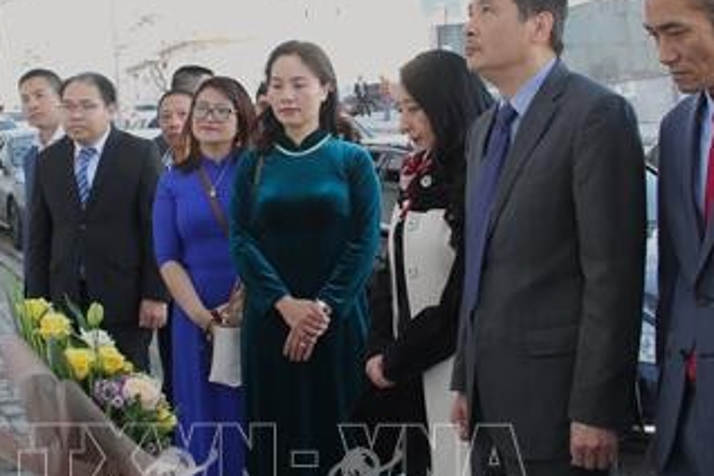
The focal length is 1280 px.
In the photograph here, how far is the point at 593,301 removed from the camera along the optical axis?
129 inches

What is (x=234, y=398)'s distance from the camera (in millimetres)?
5284

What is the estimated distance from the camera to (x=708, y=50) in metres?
3.08

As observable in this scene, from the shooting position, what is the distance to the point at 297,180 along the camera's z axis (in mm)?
4583

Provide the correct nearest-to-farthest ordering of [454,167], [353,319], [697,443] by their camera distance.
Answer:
[697,443]
[454,167]
[353,319]

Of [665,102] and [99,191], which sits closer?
[99,191]

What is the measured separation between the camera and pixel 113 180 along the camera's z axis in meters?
5.84

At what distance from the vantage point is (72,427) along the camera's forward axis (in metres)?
3.09

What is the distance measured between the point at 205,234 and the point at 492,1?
2131 millimetres

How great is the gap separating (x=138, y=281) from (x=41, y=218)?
620 mm

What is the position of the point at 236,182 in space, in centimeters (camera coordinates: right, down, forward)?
(-44, -20, 473)

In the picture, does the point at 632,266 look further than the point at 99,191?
No

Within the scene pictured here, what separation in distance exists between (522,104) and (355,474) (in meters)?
1.59

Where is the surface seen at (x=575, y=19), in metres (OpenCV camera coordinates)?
(4.52, -4.54, 26.79)

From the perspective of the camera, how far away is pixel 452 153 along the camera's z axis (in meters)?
3.97

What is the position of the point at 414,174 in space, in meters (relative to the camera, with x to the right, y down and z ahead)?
(0.18, -0.20, 4.07)

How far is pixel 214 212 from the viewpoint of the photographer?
5.23 meters

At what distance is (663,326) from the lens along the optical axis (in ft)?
10.9

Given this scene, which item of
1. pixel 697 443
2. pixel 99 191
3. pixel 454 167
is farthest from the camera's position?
pixel 99 191

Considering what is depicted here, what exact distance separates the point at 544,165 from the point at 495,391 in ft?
2.03

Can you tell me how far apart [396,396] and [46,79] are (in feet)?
10.1

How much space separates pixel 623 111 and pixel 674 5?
0.34 metres

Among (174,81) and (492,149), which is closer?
(492,149)
